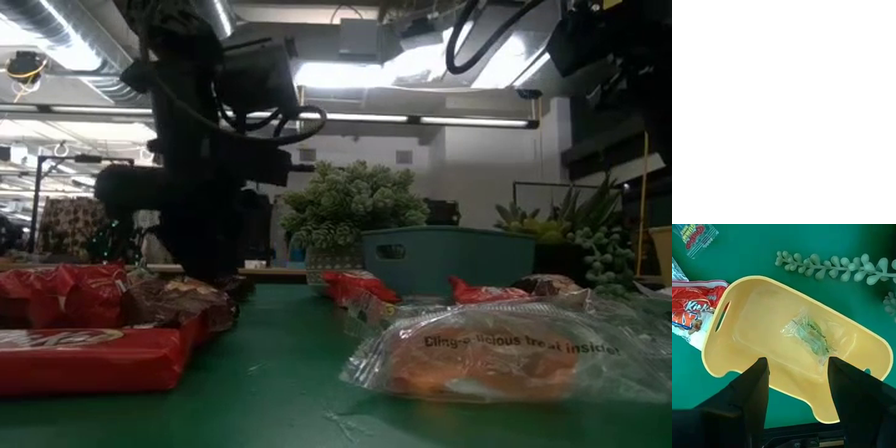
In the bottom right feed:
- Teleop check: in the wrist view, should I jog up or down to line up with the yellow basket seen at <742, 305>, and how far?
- Up: 1.0 centimetres.
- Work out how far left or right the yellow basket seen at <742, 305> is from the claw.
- Left: 4.9 centimetres.
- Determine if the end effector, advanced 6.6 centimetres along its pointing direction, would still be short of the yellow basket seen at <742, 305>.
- Yes.
